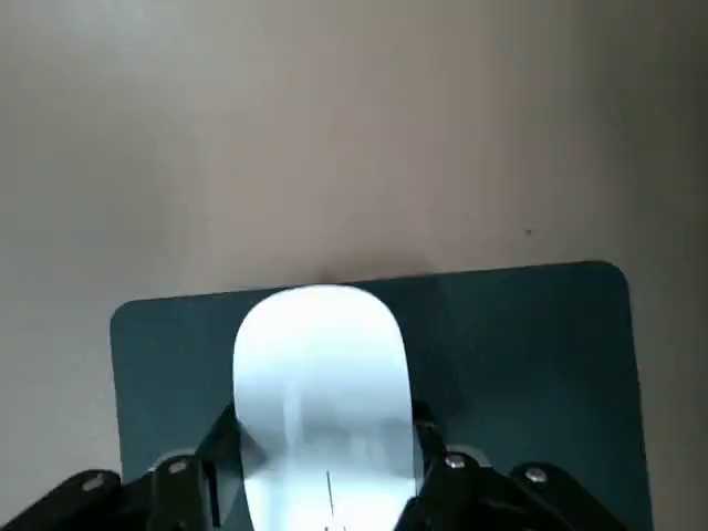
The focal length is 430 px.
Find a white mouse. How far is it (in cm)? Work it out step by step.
Position in the image: (321, 375)
Opposite edges: (238, 421), (410, 401)
Size in pixels = sqrt((410 - 238)^2 + (421 - 401)^2) = 173 px
Actual size: about 5.7 cm
Distance from the camera = focal length * actual size / size in pixels = 430 * 5.7 / 173 = 14.2 cm
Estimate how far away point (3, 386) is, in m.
0.185
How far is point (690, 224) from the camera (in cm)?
15.8
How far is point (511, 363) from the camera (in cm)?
16.3
